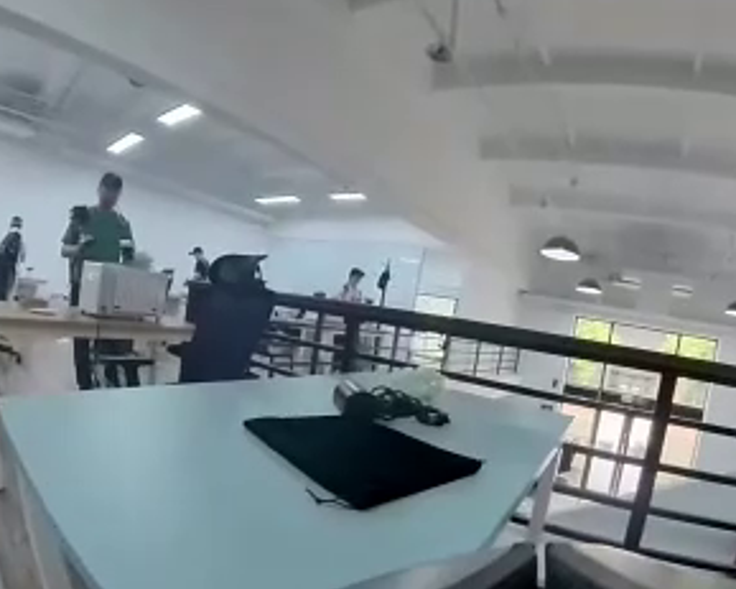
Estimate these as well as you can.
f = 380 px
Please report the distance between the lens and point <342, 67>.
341.9 cm
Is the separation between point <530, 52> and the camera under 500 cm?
yep
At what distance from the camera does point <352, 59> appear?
346.9 cm
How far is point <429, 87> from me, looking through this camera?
432.5 cm
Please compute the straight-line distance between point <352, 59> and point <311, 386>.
332.9 cm
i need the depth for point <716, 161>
330.6 cm
